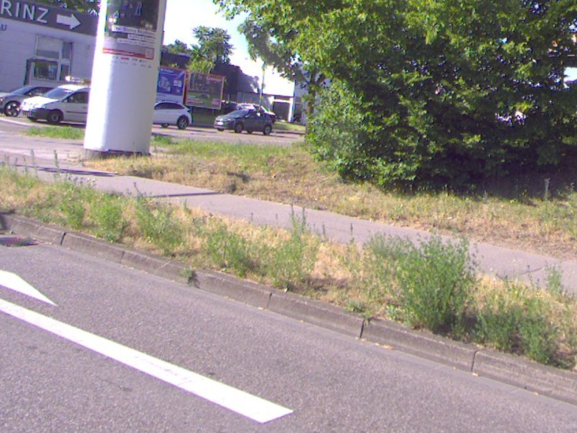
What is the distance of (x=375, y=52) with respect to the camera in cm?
1183

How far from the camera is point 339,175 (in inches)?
521

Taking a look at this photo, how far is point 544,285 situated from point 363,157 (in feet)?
17.9

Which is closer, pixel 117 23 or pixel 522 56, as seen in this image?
pixel 522 56

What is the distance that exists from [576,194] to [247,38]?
2254 cm

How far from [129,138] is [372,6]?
7.38 meters

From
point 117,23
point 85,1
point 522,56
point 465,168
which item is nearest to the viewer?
point 522,56

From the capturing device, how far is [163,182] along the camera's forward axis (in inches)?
548

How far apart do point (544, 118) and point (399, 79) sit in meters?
2.66

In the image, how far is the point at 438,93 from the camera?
11.6 m

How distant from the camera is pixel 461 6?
1048 centimetres

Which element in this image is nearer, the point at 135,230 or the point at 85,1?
the point at 135,230

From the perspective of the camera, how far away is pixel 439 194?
38.7 feet

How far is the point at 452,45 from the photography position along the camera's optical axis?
1038 centimetres

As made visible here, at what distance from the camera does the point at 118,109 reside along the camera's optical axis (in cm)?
1643

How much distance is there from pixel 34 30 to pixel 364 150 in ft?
140

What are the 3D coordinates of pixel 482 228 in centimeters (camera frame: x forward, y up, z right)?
(1002, -19, 274)

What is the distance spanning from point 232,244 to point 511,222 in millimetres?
4797

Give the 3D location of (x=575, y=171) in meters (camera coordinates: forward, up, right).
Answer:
(11.56, 0.69, 4.78)

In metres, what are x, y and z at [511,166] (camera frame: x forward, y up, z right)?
(12.21, 0.82, 3.87)

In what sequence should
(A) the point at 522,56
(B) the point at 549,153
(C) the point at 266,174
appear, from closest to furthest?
(A) the point at 522,56
(B) the point at 549,153
(C) the point at 266,174

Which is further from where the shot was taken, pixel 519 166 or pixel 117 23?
pixel 117 23

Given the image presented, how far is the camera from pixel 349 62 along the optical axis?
43.6ft
